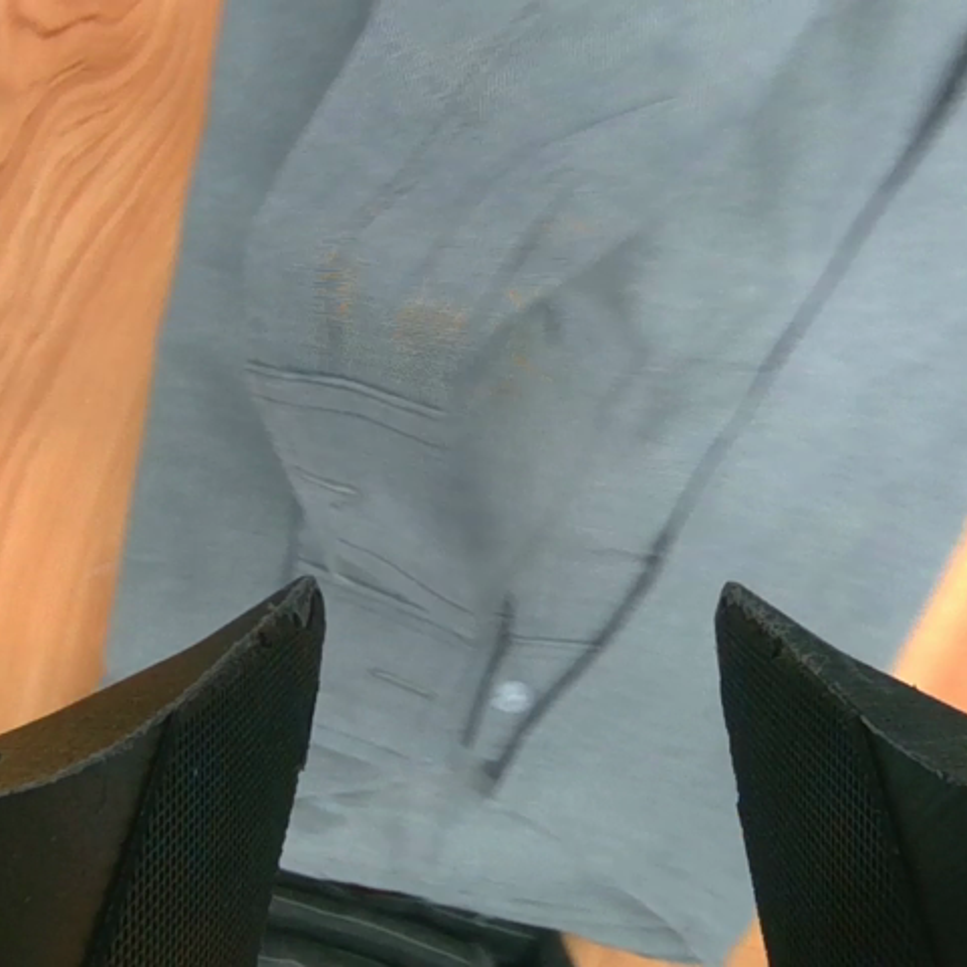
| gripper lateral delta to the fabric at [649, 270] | right by 0.035 metres |
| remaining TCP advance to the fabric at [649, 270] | 0.123 metres |
